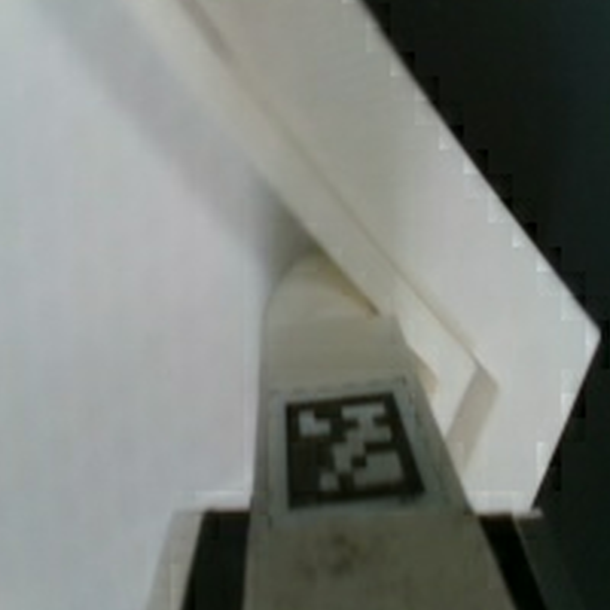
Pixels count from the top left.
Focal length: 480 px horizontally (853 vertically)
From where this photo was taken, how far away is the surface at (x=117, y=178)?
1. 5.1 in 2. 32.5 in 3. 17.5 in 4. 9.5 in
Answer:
1
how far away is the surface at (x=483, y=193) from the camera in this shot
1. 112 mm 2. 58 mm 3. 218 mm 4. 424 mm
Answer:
1
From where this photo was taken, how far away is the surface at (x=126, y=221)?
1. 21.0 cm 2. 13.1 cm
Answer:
2
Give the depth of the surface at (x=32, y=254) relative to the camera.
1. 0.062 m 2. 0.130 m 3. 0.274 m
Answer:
2
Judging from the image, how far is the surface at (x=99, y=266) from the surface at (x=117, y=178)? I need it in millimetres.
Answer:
15 mm
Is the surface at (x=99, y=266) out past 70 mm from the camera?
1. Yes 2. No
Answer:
1
